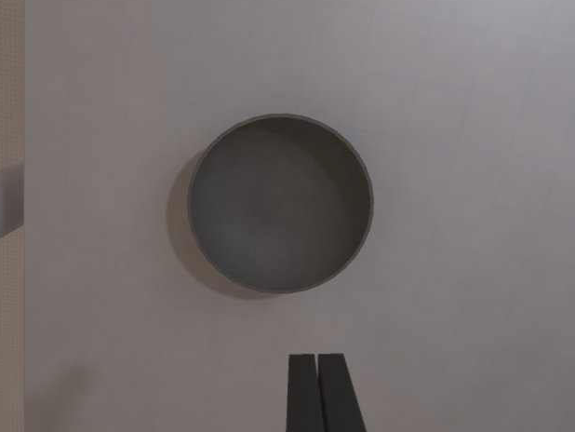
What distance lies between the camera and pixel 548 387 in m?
0.49

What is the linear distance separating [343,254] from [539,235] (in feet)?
0.65

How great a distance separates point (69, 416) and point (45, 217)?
0.729 ft

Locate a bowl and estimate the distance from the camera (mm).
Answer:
[280, 203], 423 mm

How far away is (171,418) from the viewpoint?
49.1 centimetres

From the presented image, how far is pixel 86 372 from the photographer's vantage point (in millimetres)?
472

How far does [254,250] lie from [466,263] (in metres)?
0.21

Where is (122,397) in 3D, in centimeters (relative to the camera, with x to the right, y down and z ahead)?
(-17.5, 19.2, 48.2)

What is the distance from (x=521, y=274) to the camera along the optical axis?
0.46m

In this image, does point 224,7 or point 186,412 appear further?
point 186,412

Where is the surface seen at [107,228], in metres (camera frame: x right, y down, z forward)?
(-0.170, 0.012, 0.429)

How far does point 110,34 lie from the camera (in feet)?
1.25

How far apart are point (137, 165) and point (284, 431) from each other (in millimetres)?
324

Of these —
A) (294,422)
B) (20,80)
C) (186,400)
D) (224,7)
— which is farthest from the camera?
(20,80)

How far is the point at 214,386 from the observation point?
481 millimetres

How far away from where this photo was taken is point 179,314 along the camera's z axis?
17.97 inches

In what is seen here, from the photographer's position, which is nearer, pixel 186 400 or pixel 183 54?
pixel 183 54

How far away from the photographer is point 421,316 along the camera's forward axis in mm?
465
